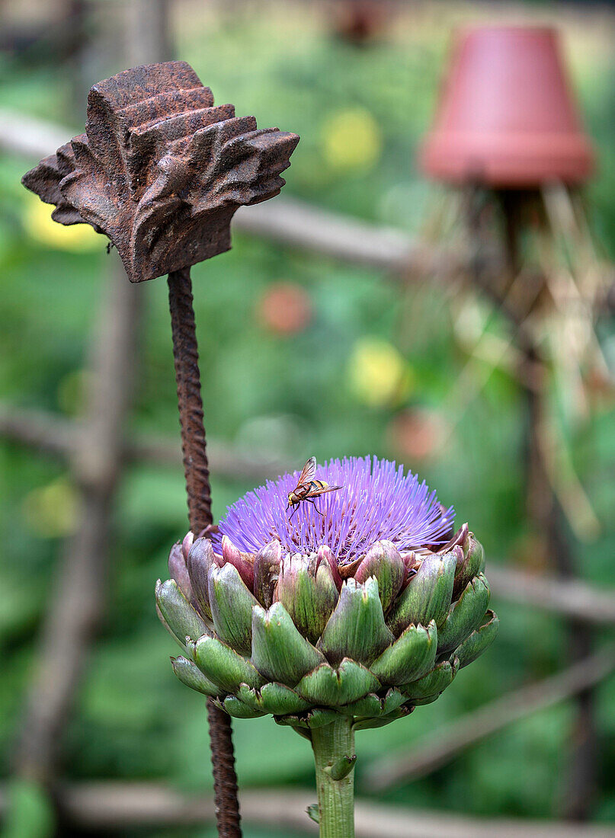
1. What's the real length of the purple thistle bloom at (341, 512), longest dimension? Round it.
3 inches
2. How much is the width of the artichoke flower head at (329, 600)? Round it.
4 inches
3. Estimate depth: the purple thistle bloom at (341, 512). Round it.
18 inches
